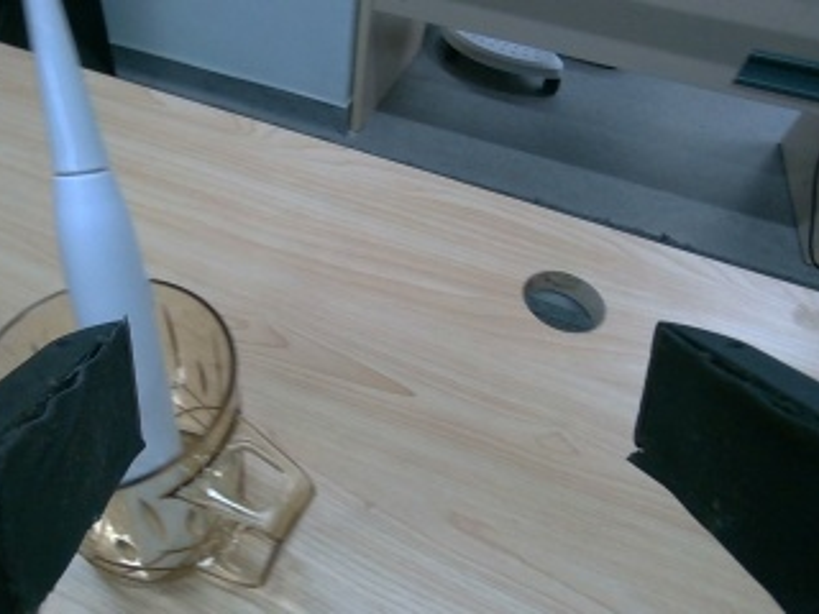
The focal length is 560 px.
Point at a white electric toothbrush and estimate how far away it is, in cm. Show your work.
Position in the image: (108, 285)
Endpoints: (61, 246), (132, 226)
Size in pixels = √((132 − 61)² + (246 − 226)²) = 74 px
Real size ≈ 2.0 cm
Depth = focal length × real size ÷ size in pixels = 560 × 2.0 ÷ 74 = 15.1 cm
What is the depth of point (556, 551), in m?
0.238
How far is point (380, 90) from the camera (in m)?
1.576
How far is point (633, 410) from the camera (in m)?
0.286
